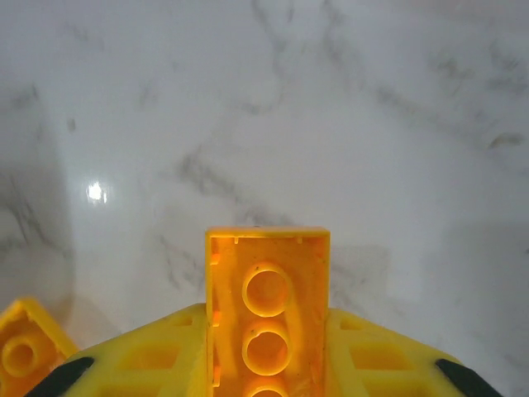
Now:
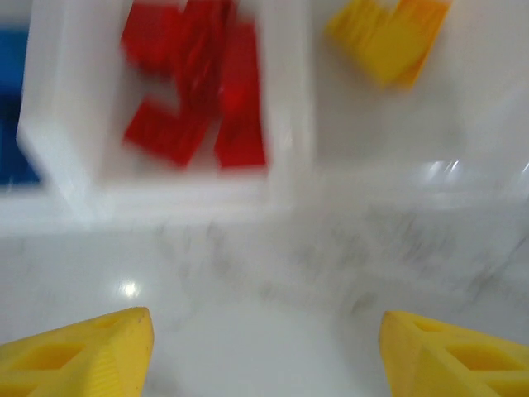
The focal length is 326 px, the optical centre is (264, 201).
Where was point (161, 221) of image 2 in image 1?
out of view
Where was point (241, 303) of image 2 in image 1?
[348, 103]
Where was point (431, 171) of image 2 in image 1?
out of view
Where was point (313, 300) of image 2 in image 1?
[444, 123]
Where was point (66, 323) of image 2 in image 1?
[94, 72]
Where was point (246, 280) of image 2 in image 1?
[361, 77]
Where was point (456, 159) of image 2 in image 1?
out of view
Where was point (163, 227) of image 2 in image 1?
out of view
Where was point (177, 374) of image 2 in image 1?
[240, 170]
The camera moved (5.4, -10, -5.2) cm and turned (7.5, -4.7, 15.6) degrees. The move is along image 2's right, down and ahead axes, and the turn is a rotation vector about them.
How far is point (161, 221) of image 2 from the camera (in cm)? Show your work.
Same point in image 1: out of view, so can't triangulate
Depth ≈ 22.1 cm
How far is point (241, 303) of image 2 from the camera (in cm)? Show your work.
Same point in image 1: (348, 103)
Lens distortion: small
With the camera's turn undone = (348, 103) rotated by (-7.5, 4.7, -15.6) degrees = (350, 124)
Shift in y = 124 − 303 = -179 px
Pixels from centre = 124 − 201 = -77 px
Depth = (focal length × move down − pixels from centre × move ahead) / shift = (326 × (-10) − (-77) × (-5.2)) / (-179) = (-3260 − 400.4) / (-179) = -3660.4 / (-179) = 20.4 cm
